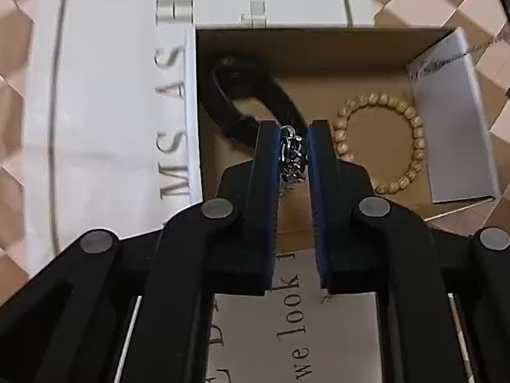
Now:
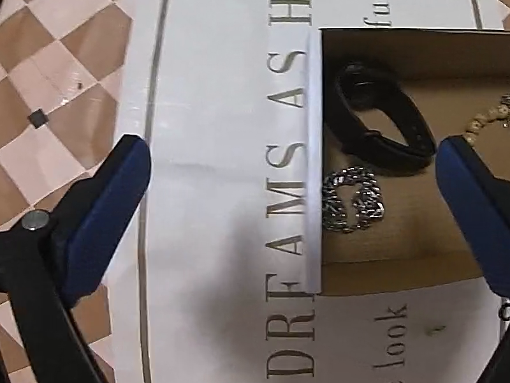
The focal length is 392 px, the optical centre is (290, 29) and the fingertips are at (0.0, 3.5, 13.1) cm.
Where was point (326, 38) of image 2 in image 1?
[199, 36]
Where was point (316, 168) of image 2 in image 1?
[194, 151]
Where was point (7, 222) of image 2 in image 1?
out of view
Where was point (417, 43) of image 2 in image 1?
[286, 39]
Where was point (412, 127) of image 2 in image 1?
[286, 113]
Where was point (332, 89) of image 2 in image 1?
[209, 81]
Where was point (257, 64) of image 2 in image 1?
[146, 60]
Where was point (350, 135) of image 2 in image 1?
[228, 121]
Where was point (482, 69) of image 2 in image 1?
[354, 61]
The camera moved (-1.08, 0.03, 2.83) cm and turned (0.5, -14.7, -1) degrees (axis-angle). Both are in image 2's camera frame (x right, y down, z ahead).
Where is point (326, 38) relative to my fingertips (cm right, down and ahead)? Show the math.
Same point in image 1: (199, 36)
Lens distortion: small
Without the rotation = (199, 36) rotated by (-0.5, 14.7, 1) degrees = (301, 39)
Shift in x = 301 − 326 = -25 px
Pixels from centre = 301 − 290 = 11 px
Depth = (focal length × move right − pixels from centre × move ahead) / shift = (392 × (-1.08) − 11 × 2.83) / (-25) = (-423.36 − 31.13) / (-25) = -454.49 / (-25) = 18.2 cm
Right of the camera = (x − centre x) × depth / focal length = (326 − 290) × 18.2 / 392 = 1.7 cm
Down from the camera = (y − centre y) × depth / focal length = (38 − 29) × 18.2 / 392 = 0.4 cm
From the fingertips = (right, down, depth) − fingertips = (1.7, 0.4, 18.2) − (0.0, 3.5, 13.1) = (1.7, -3.1, 5.1) cm
Between the fingers? no
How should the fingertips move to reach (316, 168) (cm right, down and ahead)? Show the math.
Same point in image 1: (194, 151)
Lens distortion: too large to triangulate
Depth ≈ 15.3 cm
Right of the camera ≈ 1.1 cm
Down from the camera ≈ 5.6 cm
From the fingertips = (right, down, depth) − fingertips = (1.1, 5.6, 15.3) − (0.0, 3.5, 13.1) = (1.1, 2.1, 2.2) cm
Between the fingers? no
